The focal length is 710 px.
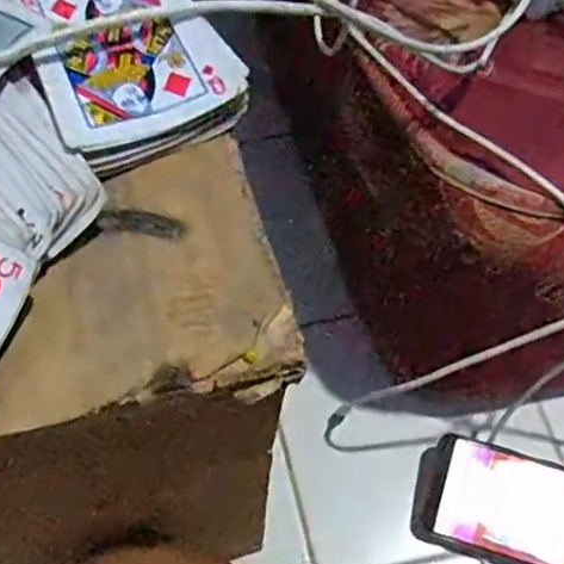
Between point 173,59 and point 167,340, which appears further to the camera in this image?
point 173,59

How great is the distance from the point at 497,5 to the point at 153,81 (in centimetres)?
32.5

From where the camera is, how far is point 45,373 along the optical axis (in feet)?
0.675

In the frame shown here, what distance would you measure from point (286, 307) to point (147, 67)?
10.4cm

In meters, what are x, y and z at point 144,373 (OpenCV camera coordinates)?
(-0.040, 0.027, 0.204)

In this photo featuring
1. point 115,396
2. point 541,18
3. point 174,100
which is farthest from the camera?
point 541,18

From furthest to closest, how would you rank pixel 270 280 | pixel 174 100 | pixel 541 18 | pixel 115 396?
pixel 541 18, pixel 174 100, pixel 270 280, pixel 115 396

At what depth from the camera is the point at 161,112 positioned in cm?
24.1

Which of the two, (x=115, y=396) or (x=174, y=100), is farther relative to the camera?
(x=174, y=100)

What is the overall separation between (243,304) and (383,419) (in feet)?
1.187

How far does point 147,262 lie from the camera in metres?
0.223

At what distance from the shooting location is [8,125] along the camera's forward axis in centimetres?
23.6

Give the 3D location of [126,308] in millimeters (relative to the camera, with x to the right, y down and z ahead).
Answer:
(-48, 8, 216)

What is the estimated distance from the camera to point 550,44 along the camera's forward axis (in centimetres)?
46.3

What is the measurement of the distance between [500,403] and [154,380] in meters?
0.410

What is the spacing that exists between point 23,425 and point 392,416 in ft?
1.304

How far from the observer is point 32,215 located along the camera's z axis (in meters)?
0.217

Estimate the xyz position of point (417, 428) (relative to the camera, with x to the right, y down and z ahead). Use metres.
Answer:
(0.105, 0.114, 0.550)

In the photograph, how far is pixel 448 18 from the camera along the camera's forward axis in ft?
1.597

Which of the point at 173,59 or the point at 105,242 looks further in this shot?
the point at 173,59

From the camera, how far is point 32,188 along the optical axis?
0.730ft

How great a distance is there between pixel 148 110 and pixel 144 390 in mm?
100

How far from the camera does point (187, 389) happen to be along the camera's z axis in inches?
8.00
